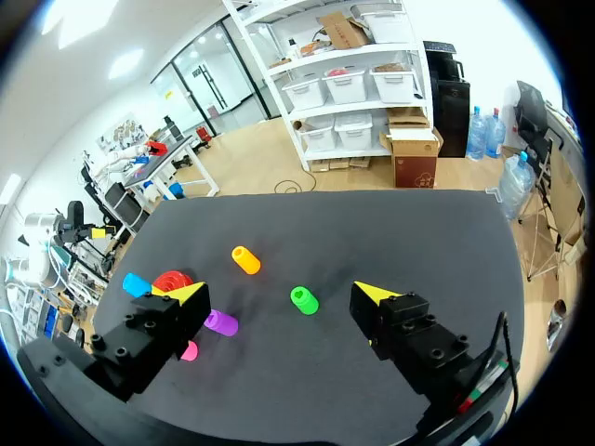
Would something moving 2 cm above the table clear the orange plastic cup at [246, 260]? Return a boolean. false
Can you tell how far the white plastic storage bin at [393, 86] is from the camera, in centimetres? Maybe 95.1 cm.
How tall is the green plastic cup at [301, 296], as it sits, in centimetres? Its top is 5.4 cm up.
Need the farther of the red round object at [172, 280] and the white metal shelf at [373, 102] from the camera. The white metal shelf, by depth.
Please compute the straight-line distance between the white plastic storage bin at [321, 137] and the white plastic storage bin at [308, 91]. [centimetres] Roughly 41.9 cm in a straight line.
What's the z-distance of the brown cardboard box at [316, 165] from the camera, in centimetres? It's 181.9 cm away.
